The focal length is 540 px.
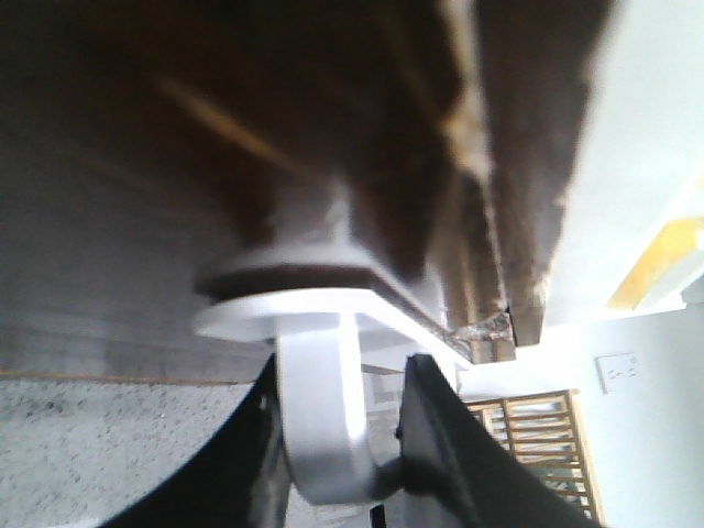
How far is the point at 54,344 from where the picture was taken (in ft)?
0.370

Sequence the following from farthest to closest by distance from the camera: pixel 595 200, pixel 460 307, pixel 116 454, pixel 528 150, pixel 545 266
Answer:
pixel 116 454, pixel 460 307, pixel 545 266, pixel 595 200, pixel 528 150

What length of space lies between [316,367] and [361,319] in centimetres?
1.2

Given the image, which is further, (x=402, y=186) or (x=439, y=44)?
(x=402, y=186)

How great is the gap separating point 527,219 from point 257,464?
56 millimetres

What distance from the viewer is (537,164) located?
0.071 meters

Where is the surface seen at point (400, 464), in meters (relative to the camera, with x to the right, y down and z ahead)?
(0.010, 0.045, 0.110)

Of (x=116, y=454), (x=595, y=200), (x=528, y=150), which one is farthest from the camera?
(x=116, y=454)

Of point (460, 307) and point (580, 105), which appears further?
point (460, 307)

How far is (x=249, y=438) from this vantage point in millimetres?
80

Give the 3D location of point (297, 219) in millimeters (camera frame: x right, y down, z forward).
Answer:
(-7, -3, 72)

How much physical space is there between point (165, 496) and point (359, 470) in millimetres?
35

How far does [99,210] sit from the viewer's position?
0.061m

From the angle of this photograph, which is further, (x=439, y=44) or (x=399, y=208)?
(x=399, y=208)

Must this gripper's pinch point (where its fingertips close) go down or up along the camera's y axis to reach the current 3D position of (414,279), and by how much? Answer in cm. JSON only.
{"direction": "up", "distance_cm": 2.5}

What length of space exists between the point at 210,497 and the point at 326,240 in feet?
0.120

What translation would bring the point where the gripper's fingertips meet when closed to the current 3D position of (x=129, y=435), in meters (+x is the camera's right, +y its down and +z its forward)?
(-0.099, 0.053, 0.127)

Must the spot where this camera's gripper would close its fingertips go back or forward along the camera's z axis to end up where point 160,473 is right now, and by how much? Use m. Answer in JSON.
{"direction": "forward", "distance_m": 0.143}

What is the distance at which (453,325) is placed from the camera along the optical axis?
0.547 ft

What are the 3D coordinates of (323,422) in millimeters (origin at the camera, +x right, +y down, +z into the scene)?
(-5, 30, 91)

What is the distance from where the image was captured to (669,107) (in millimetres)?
63

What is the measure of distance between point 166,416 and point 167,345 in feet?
0.507

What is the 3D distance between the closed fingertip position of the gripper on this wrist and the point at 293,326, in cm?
3.1

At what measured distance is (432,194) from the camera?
7.3 centimetres

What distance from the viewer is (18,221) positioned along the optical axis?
6.1 cm

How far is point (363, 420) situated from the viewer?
0.094 metres
